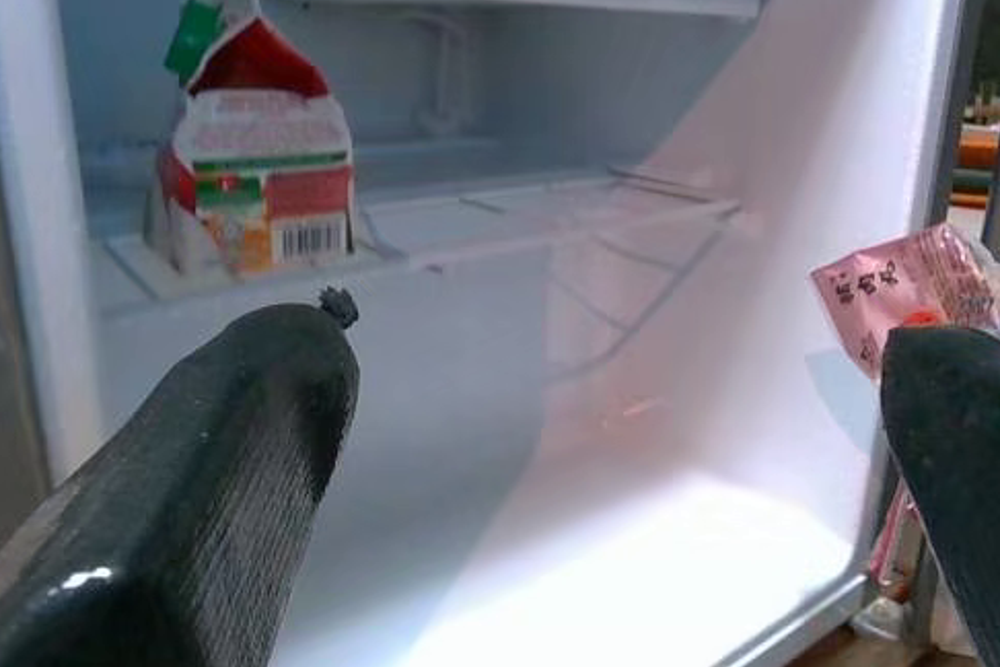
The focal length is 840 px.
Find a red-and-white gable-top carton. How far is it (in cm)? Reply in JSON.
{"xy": [252, 151], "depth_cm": 32.5}
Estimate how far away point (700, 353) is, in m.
0.504
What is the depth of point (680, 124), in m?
0.484
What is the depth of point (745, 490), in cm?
49.3
